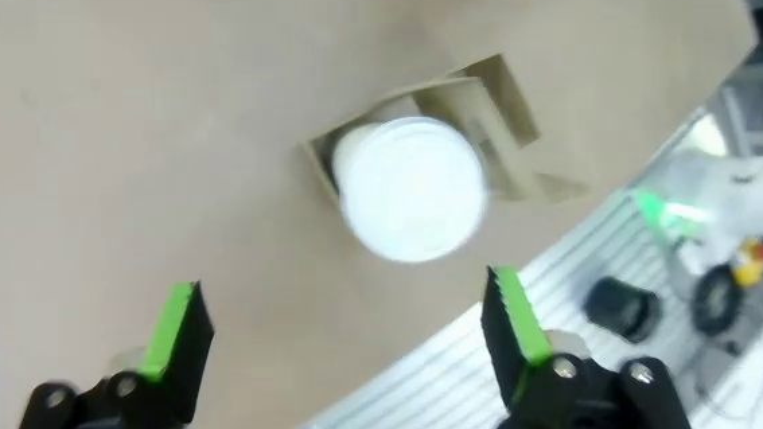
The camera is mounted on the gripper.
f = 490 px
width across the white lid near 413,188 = 8.8 centimetres
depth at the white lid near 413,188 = 29.0 centimetres
